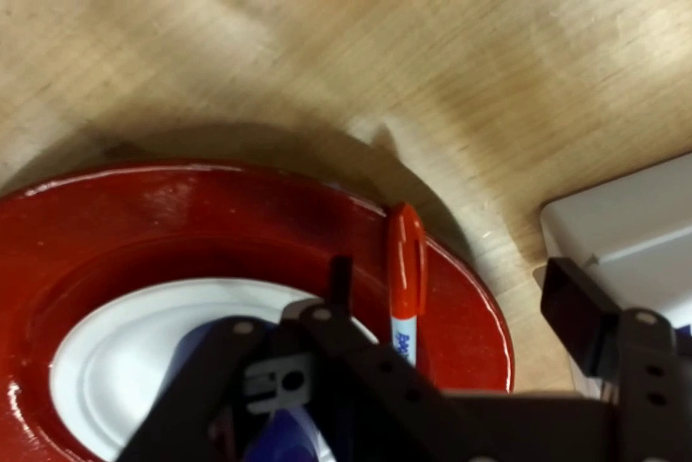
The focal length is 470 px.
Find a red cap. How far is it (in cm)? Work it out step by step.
Pixel: (407, 262)
Edge pixels: (387, 261), (426, 260)
Apparent size = sqrt((426 - 387)**2 + (261 - 260)**2) = 39 px
Physical size ~ 1.4 cm
Depth = focal length * physical size / apparent size = 470 * 1.4 / 39 = 16.9 cm
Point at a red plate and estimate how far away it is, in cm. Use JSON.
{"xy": [148, 199], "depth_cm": 15.2}
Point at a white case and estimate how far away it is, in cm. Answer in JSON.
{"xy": [680, 217], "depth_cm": 15.2}
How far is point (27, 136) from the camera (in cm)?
15.7
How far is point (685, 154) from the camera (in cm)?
18.0
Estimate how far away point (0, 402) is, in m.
0.200
